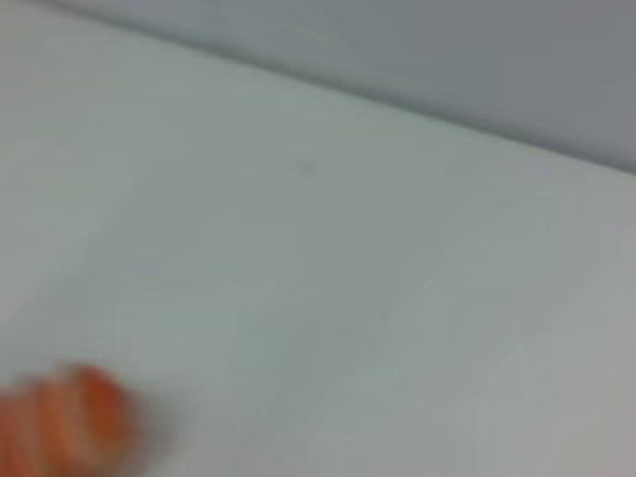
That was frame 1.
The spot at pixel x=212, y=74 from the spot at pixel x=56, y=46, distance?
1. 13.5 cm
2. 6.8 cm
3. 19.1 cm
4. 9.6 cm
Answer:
1
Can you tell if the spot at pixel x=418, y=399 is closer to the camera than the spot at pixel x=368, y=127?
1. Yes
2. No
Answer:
1
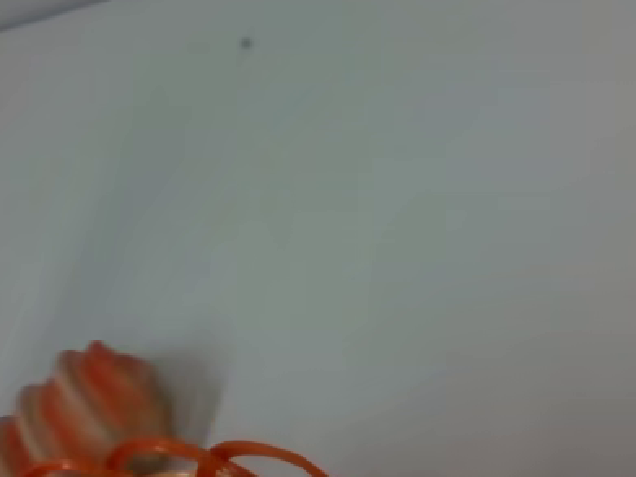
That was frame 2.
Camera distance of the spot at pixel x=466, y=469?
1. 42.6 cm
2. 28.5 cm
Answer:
2
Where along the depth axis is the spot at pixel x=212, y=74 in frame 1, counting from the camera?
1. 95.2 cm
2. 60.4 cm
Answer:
2
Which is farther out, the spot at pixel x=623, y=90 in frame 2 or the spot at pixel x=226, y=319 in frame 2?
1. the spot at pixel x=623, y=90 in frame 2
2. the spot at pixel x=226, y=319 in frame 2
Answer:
2
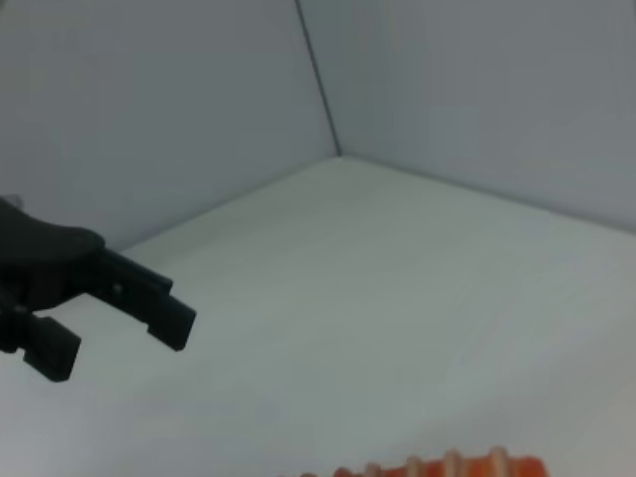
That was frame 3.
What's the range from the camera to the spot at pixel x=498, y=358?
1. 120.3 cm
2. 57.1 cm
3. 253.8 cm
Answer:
2
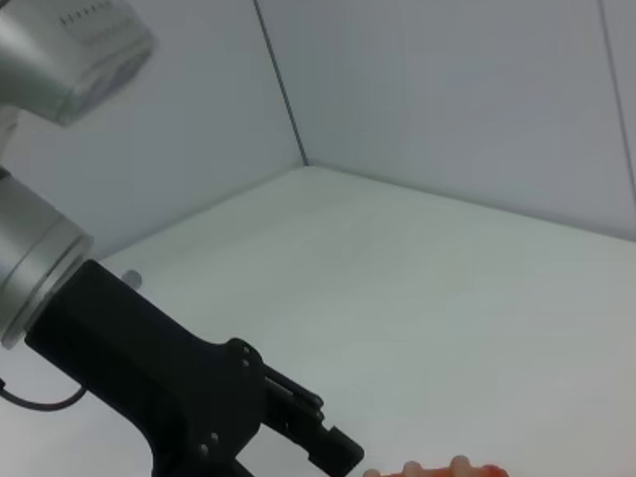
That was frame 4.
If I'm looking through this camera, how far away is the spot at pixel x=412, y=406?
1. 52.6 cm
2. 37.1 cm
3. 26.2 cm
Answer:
1
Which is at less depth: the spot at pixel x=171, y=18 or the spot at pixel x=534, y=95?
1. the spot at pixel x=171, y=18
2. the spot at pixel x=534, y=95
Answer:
2
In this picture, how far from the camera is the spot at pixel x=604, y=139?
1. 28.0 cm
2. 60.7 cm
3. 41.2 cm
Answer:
2
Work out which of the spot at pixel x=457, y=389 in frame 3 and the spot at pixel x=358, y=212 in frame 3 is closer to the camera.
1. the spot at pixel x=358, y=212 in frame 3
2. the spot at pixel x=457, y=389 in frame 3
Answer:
2
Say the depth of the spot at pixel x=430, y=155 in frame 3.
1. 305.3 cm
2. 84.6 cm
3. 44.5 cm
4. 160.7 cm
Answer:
2
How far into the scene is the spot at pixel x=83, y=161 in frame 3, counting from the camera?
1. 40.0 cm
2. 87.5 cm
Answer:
2
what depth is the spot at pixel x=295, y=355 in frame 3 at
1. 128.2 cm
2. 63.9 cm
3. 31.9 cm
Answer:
2
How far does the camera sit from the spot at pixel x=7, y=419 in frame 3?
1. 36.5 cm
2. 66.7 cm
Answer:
2
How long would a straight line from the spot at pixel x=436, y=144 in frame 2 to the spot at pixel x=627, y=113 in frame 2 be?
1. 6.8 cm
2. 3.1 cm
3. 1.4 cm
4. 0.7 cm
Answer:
1
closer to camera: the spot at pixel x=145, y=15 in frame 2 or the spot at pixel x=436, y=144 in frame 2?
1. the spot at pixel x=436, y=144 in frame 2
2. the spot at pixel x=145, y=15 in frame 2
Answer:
1
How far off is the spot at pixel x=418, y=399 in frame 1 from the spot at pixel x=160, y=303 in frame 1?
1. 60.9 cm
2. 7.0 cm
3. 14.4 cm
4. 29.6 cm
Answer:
3
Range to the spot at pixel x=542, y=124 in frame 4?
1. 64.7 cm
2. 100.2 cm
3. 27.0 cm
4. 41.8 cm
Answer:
1
